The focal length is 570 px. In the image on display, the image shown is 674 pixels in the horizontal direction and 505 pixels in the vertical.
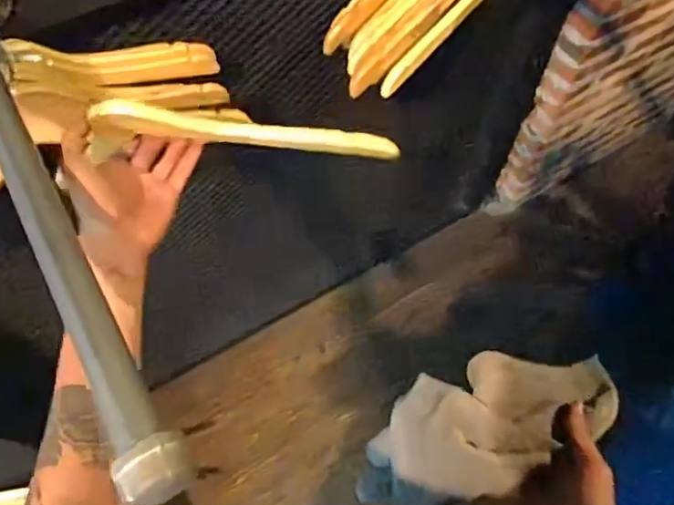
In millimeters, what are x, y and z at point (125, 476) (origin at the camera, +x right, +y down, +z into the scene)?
(-115, 122, 307)

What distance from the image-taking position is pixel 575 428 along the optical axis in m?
0.519

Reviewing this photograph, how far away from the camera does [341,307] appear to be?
5.217 feet

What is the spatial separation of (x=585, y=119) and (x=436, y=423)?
1222mm

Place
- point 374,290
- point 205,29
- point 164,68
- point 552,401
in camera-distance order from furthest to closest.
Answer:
point 374,290 → point 205,29 → point 164,68 → point 552,401

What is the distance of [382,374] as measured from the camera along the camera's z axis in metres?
1.623

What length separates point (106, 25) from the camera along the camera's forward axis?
65.3cm

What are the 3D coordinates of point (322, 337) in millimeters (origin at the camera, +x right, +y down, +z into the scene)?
(-41, 235, 1572)

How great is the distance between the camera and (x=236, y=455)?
1.468 m

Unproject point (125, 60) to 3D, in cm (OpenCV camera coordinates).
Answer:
(-24.6, -22.3, 65.8)

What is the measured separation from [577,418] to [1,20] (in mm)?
674

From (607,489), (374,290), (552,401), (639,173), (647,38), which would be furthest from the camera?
(639,173)

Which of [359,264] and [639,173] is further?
[639,173]

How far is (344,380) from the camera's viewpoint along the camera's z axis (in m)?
1.580

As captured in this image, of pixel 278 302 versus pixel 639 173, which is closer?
pixel 278 302

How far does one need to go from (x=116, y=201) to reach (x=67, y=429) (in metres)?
0.180

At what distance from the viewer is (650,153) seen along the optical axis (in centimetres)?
178.9

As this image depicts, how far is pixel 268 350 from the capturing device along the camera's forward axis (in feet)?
5.054

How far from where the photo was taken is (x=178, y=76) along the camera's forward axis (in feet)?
2.266

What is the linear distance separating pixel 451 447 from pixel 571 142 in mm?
1263

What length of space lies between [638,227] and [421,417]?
62.53 inches

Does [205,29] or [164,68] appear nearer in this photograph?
[164,68]

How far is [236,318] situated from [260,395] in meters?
0.217
